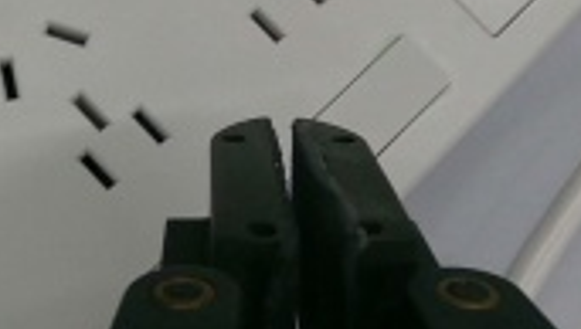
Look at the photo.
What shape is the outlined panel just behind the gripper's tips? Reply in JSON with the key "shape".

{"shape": "rectangle"}

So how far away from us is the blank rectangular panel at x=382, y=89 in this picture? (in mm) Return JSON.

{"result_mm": 149}

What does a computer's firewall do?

A firewall monitors network traffic and blocks connections that its rules don't allow.

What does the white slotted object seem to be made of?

White plastic

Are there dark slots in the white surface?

Yes, the white surface has several dark slots.

